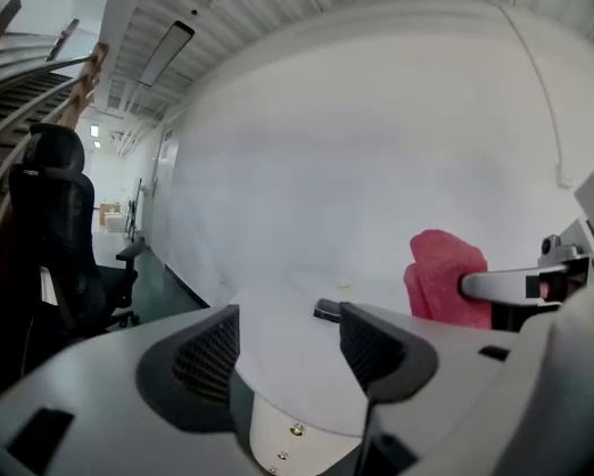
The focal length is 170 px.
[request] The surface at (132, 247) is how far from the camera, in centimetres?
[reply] Maybe 70.1 centimetres.
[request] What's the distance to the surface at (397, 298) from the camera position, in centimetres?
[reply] Approximately 52.0 centimetres.
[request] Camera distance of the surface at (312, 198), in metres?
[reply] The surface at (312, 198) sits about 0.808 metres away.
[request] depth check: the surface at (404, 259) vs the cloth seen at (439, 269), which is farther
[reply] The more distant is the surface at (404, 259).
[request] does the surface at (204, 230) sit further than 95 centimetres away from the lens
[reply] Yes
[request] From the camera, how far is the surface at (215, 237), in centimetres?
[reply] Approximately 121.3 centimetres.
